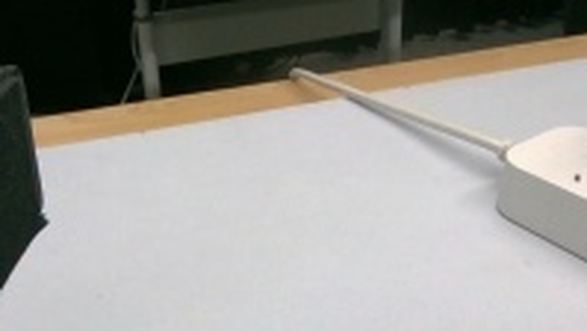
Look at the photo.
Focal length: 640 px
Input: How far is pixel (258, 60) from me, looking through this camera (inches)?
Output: about 98.0 inches
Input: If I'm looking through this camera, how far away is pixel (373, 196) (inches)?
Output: about 14.2 inches
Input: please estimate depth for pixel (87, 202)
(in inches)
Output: about 14.4 inches
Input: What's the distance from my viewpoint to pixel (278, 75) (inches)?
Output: about 96.8 inches
